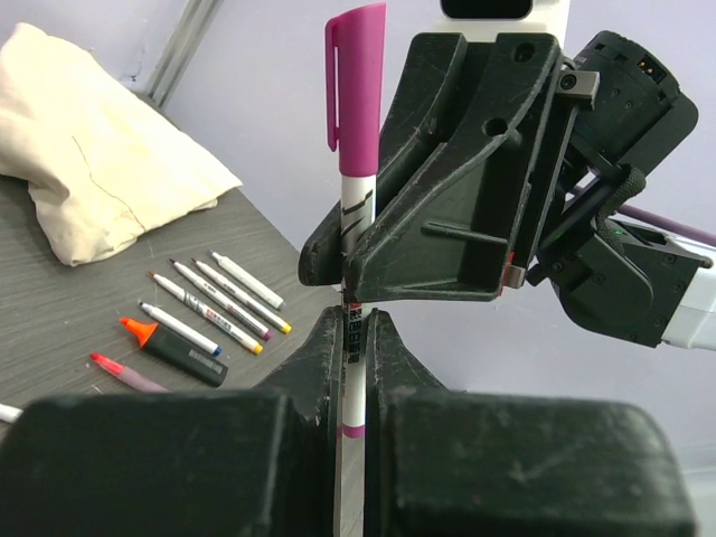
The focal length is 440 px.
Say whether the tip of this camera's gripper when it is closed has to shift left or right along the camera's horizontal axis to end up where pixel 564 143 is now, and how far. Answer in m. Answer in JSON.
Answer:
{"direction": "right", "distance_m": 0.086}

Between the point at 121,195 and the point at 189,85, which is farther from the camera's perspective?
the point at 189,85

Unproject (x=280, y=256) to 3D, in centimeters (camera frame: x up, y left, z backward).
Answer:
(1.9, 11.0, -62.4)

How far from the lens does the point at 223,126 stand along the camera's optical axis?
735 mm

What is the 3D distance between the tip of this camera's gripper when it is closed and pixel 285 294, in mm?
425

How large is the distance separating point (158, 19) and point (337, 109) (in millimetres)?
722

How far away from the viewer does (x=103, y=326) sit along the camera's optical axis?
1.175 ft

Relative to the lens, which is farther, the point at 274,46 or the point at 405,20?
the point at 274,46

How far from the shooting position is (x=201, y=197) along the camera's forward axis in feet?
1.750

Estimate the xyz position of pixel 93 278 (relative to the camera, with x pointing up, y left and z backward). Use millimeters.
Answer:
(-7, 235, -386)

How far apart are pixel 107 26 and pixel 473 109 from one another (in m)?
0.678

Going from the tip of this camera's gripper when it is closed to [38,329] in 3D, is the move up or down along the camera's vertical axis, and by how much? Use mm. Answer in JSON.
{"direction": "down", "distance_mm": 27}

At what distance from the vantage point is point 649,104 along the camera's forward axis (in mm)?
213

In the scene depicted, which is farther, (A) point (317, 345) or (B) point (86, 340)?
(B) point (86, 340)

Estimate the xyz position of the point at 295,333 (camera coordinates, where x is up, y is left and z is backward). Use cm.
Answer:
(-7.5, 7.3, -51.8)

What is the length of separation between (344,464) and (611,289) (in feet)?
0.974

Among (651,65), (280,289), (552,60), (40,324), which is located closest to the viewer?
(552,60)

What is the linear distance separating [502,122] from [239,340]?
360 millimetres

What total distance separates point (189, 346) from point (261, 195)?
39.9cm

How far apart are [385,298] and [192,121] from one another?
2.409ft

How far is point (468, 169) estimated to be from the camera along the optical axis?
146 millimetres

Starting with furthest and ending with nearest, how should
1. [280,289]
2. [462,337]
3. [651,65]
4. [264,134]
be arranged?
[264,134], [462,337], [280,289], [651,65]

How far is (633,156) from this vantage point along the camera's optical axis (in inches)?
8.93

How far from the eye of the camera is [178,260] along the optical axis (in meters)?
0.476

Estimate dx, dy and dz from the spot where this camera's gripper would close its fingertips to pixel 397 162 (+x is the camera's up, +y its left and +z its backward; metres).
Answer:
(0.055, -0.016, -0.004)

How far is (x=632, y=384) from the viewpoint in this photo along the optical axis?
0.594 meters

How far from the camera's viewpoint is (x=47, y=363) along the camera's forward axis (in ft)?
1.011
